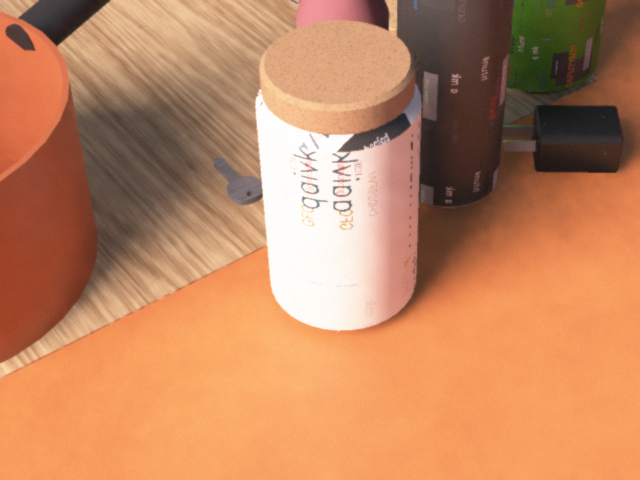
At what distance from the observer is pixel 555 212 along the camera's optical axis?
1.967ft

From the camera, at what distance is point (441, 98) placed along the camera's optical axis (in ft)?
1.811

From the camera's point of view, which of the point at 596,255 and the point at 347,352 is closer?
the point at 347,352

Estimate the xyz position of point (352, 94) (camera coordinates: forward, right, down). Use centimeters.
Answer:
(46.2, 1.3, -5.6)

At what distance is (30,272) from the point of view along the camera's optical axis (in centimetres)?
52.1

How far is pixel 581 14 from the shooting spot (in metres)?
0.632

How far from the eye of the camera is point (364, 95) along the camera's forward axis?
1.513ft

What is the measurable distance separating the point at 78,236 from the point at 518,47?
0.260 m

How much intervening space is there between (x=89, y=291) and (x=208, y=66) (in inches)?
7.45

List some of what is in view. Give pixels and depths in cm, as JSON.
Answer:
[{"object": "plug", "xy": [570, 138], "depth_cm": 60.5}]

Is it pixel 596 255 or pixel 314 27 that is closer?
pixel 314 27

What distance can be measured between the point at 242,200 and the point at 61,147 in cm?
11.8

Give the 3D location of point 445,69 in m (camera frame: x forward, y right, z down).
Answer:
(0.541, 0.057, -0.077)

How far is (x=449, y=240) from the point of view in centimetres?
58.7

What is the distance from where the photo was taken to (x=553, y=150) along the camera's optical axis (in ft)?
1.997

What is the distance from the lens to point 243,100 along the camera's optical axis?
2.217 feet

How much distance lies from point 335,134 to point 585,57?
0.797ft

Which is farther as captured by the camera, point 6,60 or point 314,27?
point 6,60
